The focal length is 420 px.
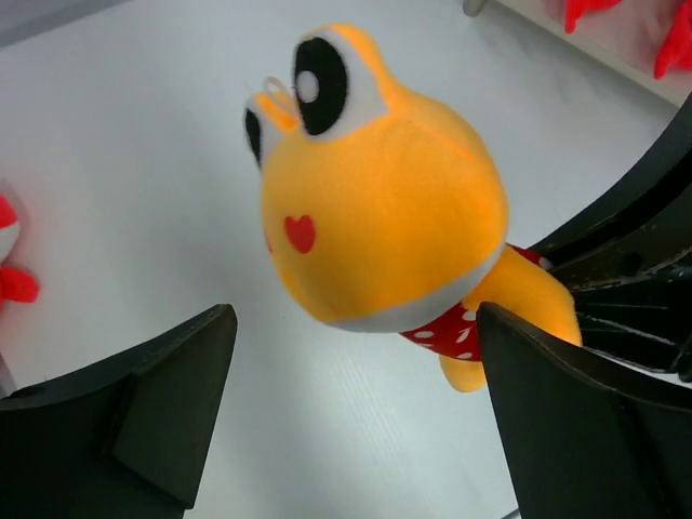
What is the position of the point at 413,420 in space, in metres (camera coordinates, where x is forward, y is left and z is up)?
(0.453, -0.067, -0.172)

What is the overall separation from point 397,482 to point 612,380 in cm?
42.4

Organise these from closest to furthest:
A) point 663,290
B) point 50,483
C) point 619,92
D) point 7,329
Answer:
point 50,483, point 663,290, point 7,329, point 619,92

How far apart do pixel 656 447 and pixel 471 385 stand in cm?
16.8

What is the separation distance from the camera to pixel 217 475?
430 mm

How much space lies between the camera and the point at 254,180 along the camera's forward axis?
1.529 feet

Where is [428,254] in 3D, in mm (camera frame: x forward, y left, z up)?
(133, -24, 2)

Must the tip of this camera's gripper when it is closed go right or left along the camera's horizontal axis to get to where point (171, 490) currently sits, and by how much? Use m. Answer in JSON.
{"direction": "left", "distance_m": 0.044}

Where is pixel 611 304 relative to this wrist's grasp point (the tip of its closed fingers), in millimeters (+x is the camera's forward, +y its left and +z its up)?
(21, -105, 1)

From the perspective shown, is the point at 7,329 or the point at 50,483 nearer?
the point at 50,483

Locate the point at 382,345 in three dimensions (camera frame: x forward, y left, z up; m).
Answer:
(0.459, -0.033, -0.092)

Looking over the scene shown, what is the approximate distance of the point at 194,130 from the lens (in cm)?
46.5

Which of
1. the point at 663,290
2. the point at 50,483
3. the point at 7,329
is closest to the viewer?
the point at 50,483

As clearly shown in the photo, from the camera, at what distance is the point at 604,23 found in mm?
454

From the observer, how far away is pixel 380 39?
498 mm

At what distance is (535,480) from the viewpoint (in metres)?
0.100

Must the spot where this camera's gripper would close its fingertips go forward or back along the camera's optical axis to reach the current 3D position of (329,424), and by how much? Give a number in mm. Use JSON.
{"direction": "forward", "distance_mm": 296}

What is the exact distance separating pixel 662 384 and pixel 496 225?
0.065 m

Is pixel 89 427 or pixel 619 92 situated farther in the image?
pixel 619 92

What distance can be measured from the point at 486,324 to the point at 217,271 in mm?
365

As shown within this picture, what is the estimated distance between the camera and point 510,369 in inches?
4.51

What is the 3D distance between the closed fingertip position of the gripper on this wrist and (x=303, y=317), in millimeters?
313

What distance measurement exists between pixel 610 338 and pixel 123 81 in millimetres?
517

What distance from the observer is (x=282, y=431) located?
44.0 centimetres

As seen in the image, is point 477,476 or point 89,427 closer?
point 89,427

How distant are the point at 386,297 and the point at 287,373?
0.336 metres

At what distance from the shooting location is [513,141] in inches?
19.65
